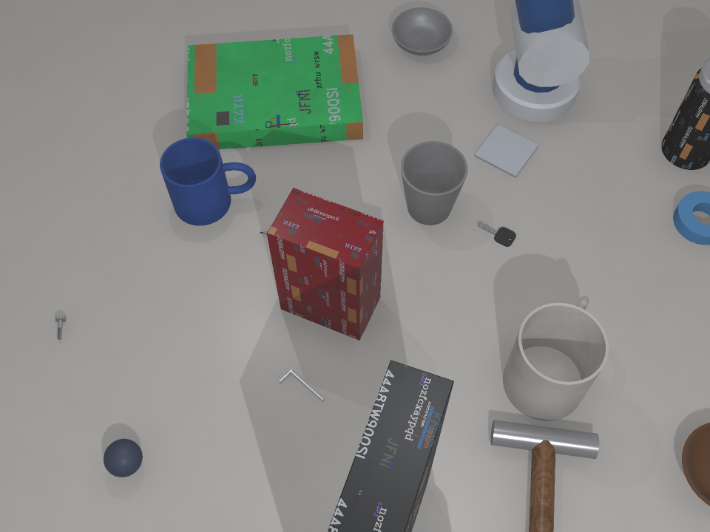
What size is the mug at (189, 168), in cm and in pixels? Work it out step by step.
Physical size ~ 10.3 cm
Endpoints: (168, 147), (229, 206)
Apparent size = sqrt((229 - 168)**2 + (206 - 147)**2) = 85 px
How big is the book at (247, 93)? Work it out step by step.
Physical size ~ 22.7 cm
Endpoints: (187, 98), (359, 86)
Apparent size = sqrt((359 - 187)**2 + (98 - 86)**2) = 172 px
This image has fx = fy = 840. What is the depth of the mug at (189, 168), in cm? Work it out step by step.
Distance from the camera = focal length * physical size / apparent size = 840 * 10.3 / 85 = 101.8 cm
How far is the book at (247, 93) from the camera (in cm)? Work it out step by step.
Distance from the camera = focal length * physical size / apparent size = 840 * 22.7 / 172 = 110.9 cm
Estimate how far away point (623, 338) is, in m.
0.965
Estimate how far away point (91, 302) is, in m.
0.992
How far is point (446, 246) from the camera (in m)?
1.027
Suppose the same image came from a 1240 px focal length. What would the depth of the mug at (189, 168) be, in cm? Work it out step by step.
Distance from the camera = focal length * physical size / apparent size = 1240 * 10.3 / 85 = 150.3 cm
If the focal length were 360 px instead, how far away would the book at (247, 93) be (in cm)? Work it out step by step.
Distance from the camera = focal length * physical size / apparent size = 360 * 22.7 / 172 = 47.5 cm
